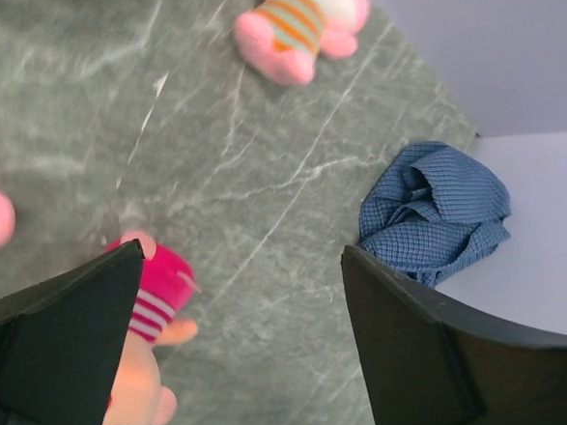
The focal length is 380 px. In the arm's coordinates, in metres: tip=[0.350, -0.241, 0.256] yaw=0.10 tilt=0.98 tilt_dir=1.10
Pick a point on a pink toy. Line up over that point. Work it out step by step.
Pink toy: pixel (143, 405)
Going straight down, the gripper lands at: (83, 203)
Error right in the picture ≈ 0.015 m
Error up in the picture ≈ -0.151 m
Picture right, in the arm's axes = (cos(yaw), sin(yaw)) = (cos(0.10), sin(0.10)) = (0.995, 0.100)
Picture up, in the arm's axes = (-sin(yaw), cos(yaw)) = (-0.100, 0.995)
Move = error right · picture right + error up · picture up = 0.015 · (0.995, 0.100) + (-0.151) · (-0.100, 0.995) = (0.030, -0.149) m
New position = tip + move = (0.350, -0.241) + (0.030, -0.149) = (0.380, -0.390) m
Length of the move = √(0.030² + (-0.149)²) = 0.152 m
Lined up already (within 0.02 m)? 0.152 ≥ 0.02, so no
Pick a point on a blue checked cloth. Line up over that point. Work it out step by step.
Blue checked cloth: pixel (433, 214)
Going straight down, the gripper lands at: (83, 203)
Error right in the picture ≈ 0.423 m
Error up in the picture ≈ -0.029 m
Picture right, in the arm's axes = (cos(yaw), sin(yaw)) = (cos(0.10), sin(0.10)) = (0.995, 0.100)
Picture up, in the arm's axes = (-sin(yaw), cos(yaw)) = (-0.100, 0.995)
Move = error right · picture right + error up · picture up = 0.423 · (0.995, 0.100) + (-0.029) · (-0.100, 0.995) = (0.424, 0.013) m
New position = tip + move = (0.350, -0.241) + (0.424, 0.013) = (0.774, -0.228) m
Length of the move = √(0.424² + 0.013²) = 0.424 m
Lined up already (within 0.02 m)? 0.424 ≥ 0.02, so no
